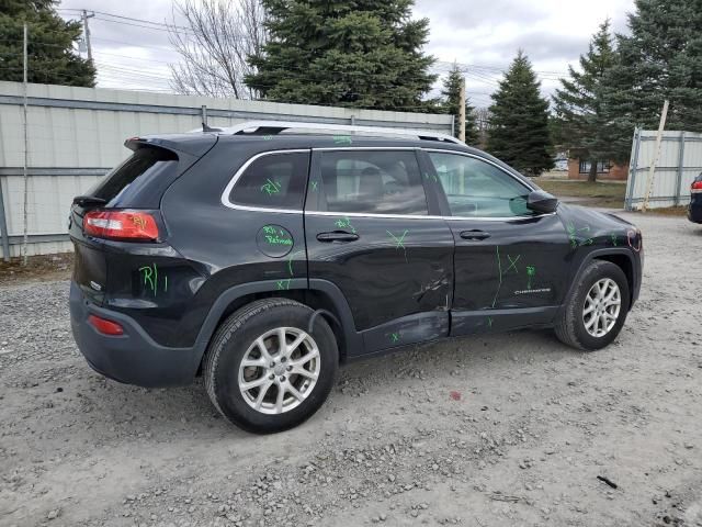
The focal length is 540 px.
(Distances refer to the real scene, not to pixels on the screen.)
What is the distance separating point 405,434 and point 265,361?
914 millimetres

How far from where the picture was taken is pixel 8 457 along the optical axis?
2.91m

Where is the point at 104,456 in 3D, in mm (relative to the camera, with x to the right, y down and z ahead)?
(-1335, 1043, 2928)

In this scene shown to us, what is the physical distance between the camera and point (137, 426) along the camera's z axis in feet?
10.7

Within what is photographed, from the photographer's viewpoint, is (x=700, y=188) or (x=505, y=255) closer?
(x=505, y=255)

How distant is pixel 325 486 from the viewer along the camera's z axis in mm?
2656

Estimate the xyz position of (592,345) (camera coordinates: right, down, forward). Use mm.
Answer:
(1960, 662, 4379)

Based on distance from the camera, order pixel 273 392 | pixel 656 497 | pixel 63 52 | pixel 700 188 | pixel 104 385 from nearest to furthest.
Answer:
pixel 656 497, pixel 273 392, pixel 104 385, pixel 700 188, pixel 63 52

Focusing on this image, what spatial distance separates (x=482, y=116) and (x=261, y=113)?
30103 mm

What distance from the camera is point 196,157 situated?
2965 mm

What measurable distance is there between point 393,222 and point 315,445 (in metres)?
1.41

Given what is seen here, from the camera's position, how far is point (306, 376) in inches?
123

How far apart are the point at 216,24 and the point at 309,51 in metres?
8.84

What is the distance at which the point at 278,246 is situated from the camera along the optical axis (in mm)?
3018

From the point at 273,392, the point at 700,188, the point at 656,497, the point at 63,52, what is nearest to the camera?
the point at 656,497

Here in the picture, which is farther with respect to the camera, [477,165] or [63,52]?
[63,52]

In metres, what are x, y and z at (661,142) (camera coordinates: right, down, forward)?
(9.34, -3.64, 16.22)

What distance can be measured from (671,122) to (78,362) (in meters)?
22.5

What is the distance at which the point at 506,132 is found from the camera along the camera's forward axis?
3234 centimetres

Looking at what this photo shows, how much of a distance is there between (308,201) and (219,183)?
0.53 metres

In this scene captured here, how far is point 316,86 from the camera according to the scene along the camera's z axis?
16438 millimetres

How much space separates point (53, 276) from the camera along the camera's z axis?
290 inches

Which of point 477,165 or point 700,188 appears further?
point 700,188
